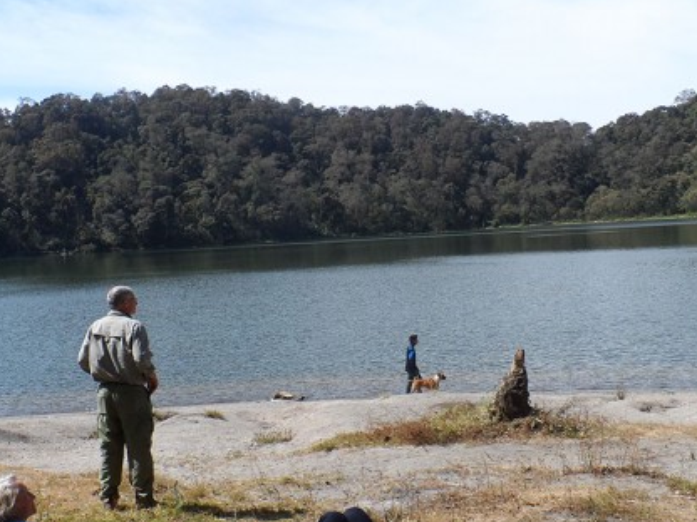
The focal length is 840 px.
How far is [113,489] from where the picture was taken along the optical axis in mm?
7612

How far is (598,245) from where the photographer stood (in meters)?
81.1

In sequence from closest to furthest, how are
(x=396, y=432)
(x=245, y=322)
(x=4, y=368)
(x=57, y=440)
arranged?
(x=396, y=432) → (x=57, y=440) → (x=4, y=368) → (x=245, y=322)

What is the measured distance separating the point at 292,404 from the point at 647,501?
42.4ft

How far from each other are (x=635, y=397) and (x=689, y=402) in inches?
40.1

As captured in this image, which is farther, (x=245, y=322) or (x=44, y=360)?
(x=245, y=322)

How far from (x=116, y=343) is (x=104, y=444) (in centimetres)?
102

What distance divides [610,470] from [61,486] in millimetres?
5834

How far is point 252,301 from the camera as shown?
150 feet

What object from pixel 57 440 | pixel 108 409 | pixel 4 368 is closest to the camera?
pixel 108 409

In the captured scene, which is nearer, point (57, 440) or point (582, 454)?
point (582, 454)

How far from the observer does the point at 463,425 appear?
39.8ft

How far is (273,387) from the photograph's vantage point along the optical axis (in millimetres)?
24355

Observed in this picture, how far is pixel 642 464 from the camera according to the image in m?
9.38

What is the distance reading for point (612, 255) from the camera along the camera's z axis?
65177 millimetres

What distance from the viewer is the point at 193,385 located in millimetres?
25156

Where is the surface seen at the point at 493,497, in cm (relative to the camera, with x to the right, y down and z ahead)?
(129, 213, 758)

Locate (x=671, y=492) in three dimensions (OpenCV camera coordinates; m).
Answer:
(2.94, 2.12, 7.81)

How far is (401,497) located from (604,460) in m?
2.79

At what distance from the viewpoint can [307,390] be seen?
23481 mm

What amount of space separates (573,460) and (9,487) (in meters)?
6.84

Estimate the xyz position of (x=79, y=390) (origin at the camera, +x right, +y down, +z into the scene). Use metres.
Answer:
(-8.15, 3.95, 25.03)

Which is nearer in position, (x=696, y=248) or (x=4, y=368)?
(x=4, y=368)
